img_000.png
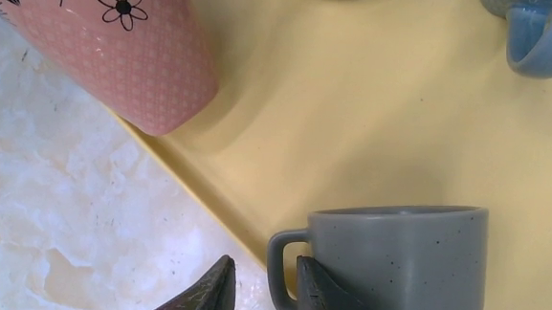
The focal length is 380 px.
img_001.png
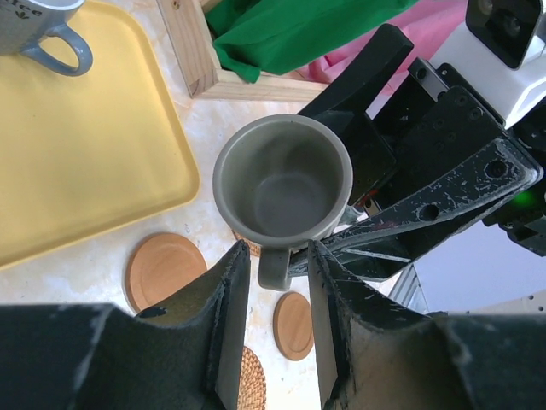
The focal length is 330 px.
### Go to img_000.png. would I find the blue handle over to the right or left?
right

